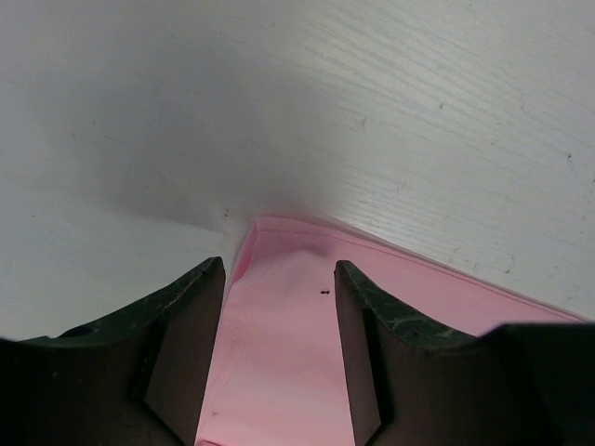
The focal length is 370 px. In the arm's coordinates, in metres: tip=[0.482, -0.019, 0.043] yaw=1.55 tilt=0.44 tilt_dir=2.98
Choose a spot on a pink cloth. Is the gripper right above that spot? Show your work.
Pink cloth: pixel (275, 387)
Spot straight below the gripper: (276, 242)
Error right in the image ≈ -0.003 m
Error up in the image ≈ -0.102 m
Image right, in the arm's axes = (cos(yaw), sin(yaw)) = (cos(1.55), sin(1.55)) = (0.021, 1.000)
Image up, in the arm's axes = (-sin(yaw), cos(yaw)) = (-1.000, 0.021)
Move = error right × image right + error up × image up = -0.003 × (0.021, 1.000) + (-0.102) × (-1.000, 0.021) = (0.102, -0.005) m
Target = tip + move = (0.482, -0.019) + (0.102, -0.005) = (0.584, -0.024) m
Distance to move = √(0.102² + (-0.005)²) = 0.102 m
Lined up (within 0.02 m)? 0.102 ≥ 0.02, so no
